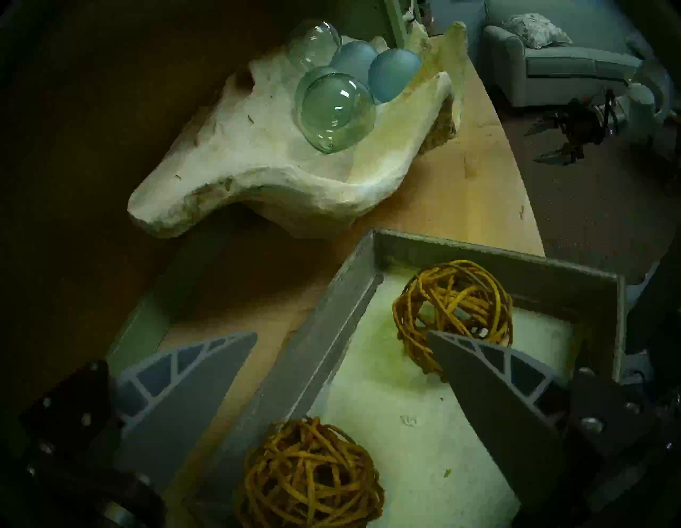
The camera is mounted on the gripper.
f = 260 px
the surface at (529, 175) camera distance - 135.3 centimeters.
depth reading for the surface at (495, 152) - 34.3 centimeters.
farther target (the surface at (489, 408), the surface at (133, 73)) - The surface at (133, 73).
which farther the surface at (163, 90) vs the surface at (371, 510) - The surface at (163, 90).
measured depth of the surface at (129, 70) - 27.4 centimeters.
